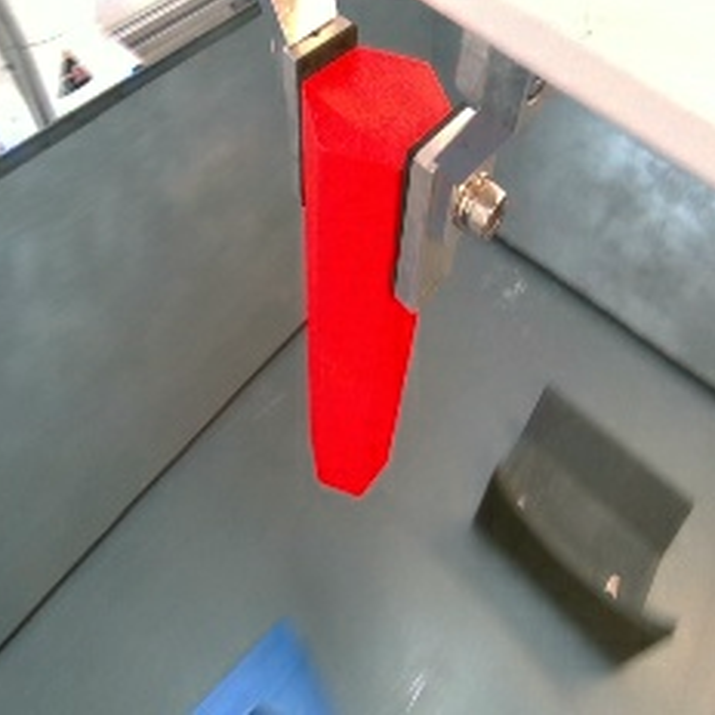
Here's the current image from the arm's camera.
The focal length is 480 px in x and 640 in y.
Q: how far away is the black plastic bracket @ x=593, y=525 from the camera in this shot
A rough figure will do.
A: It's about 38 centimeters away.
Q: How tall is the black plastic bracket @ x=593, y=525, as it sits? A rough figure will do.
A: It stands 7 centimeters high.
